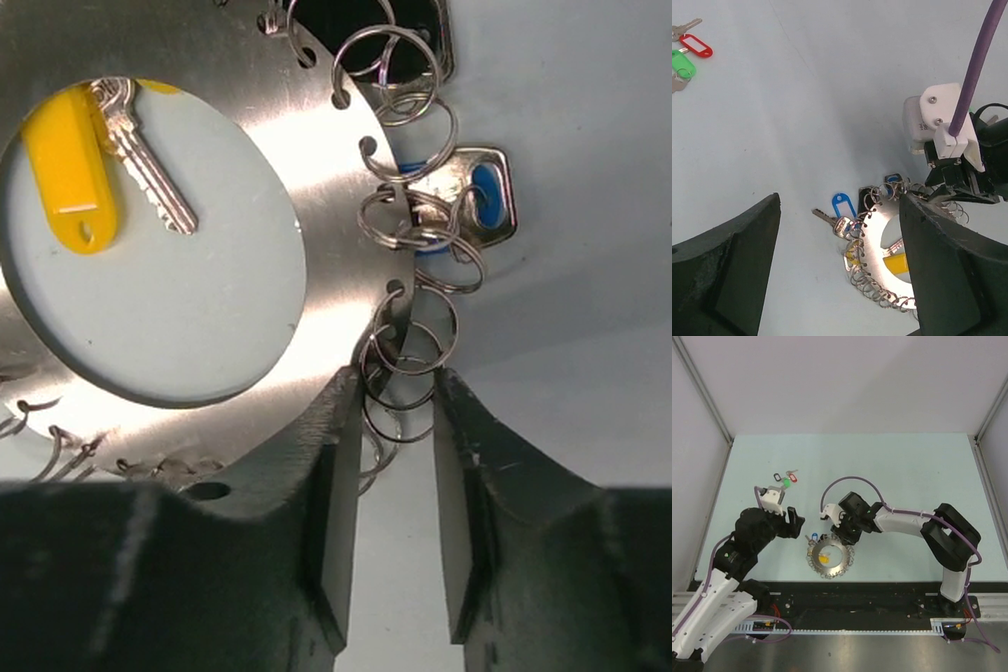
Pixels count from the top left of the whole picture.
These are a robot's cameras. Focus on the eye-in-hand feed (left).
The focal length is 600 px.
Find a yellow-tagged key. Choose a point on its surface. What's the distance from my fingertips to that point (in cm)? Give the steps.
Where the fingertips would meet: at (397, 376), depth ≈ 14.9 cm
Yellow-tagged key: at (75, 169), depth ≈ 14.9 cm
Ahead = object depth - fingertip depth = 14.9 - 14.9 = 0.0 cm
Right of the fingertips ≈ -8.1 cm
Down from the fingertips ≈ -5.2 cm
Total distance = sqrt(ahead^2 + right^2 + down^2) = sqrt(0.0^2 + (-8.1)^2 + (-5.2)^2) = 9.6 cm
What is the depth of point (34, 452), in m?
0.182
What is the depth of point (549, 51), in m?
0.132
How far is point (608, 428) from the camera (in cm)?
15.6
